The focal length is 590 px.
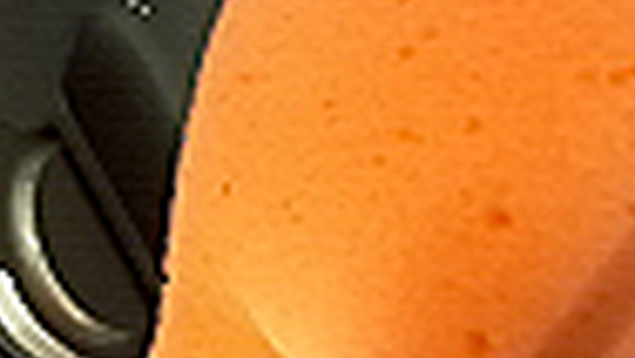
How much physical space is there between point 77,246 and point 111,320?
3.6cm

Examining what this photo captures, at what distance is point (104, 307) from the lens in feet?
0.858

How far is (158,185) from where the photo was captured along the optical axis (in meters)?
0.293

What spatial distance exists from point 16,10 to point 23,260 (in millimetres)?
189

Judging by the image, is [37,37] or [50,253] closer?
[50,253]

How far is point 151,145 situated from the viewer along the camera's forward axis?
296 millimetres

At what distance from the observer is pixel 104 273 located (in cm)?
26.8

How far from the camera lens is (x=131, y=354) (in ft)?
0.889

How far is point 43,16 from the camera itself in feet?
1.152

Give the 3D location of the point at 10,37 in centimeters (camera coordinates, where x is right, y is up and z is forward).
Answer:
(-19.0, 8.8, 36.3)

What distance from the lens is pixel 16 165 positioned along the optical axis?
25.5cm

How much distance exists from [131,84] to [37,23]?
0.106 m

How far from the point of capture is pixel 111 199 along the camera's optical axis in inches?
10.92

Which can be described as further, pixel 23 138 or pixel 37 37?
pixel 37 37

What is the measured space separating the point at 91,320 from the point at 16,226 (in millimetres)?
51

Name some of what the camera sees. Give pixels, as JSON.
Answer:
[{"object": "sponge", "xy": [476, 172]}]

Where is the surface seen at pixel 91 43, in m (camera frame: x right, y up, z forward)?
(-0.113, 0.067, 0.294)
